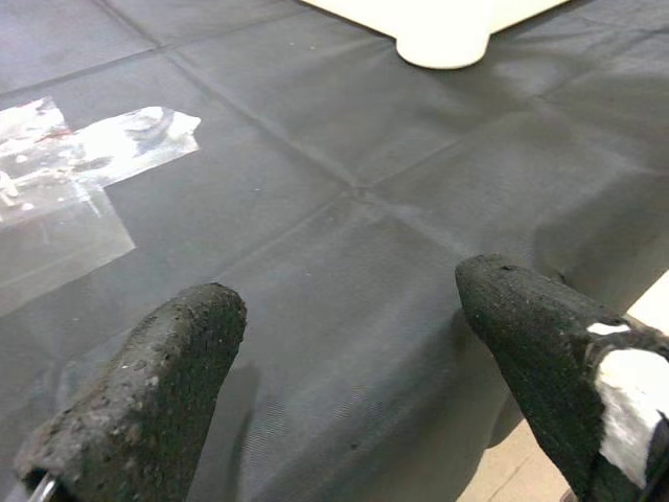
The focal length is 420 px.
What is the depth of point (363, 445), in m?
0.12
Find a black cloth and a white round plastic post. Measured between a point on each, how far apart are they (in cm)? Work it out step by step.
Black cloth: at (353, 169), depth ≈ 18.9 cm
White round plastic post: at (444, 33), depth ≈ 23.9 cm
Difference across the image ≈ 10.6 cm
Depth difference = 23.9 - 18.9 = 5.0 cm
Total distance = √(difference across the image² + depth difference²) = √(10.6² + 5.0²) = 11.7 cm
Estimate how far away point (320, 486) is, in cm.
10.9
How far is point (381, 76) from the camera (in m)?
0.24
